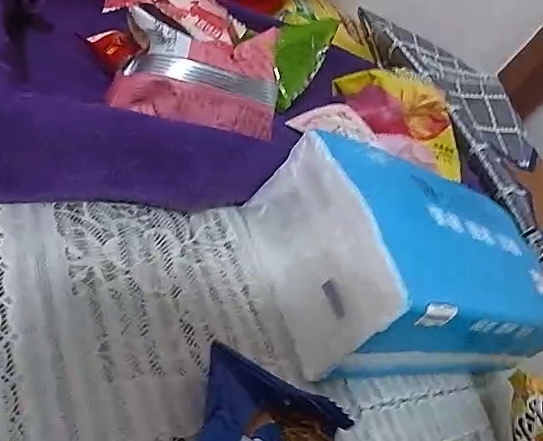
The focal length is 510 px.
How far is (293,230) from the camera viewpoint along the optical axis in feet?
0.66

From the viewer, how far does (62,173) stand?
170 millimetres

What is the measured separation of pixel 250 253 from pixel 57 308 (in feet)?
0.30

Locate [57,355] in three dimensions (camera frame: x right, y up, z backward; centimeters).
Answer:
(-6.2, -3.7, -13.4)

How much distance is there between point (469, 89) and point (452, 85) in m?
0.03

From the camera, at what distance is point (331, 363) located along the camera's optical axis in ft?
0.57

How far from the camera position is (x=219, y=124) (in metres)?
0.21

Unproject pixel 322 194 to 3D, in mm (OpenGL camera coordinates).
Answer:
(19, 10, -190)

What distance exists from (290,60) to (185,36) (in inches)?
5.46

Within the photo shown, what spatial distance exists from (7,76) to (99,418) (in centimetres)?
12.1

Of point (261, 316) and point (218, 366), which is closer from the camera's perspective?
point (218, 366)

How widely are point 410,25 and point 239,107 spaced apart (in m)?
0.48

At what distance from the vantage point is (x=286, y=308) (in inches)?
7.68

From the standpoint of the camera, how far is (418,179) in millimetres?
213

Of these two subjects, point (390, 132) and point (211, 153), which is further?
point (390, 132)

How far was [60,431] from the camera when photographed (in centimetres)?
11.8

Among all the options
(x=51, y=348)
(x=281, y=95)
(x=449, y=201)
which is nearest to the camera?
(x=51, y=348)

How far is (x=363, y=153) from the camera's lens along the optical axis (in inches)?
7.91

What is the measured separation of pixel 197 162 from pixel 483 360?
0.532 feet

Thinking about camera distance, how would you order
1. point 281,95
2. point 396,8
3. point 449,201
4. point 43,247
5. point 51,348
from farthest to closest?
point 396,8 → point 281,95 → point 449,201 → point 43,247 → point 51,348

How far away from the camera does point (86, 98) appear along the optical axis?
0.23 m

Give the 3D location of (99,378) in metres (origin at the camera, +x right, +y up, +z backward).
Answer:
(-0.050, -0.045, -0.136)

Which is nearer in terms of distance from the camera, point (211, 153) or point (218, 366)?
point (218, 366)
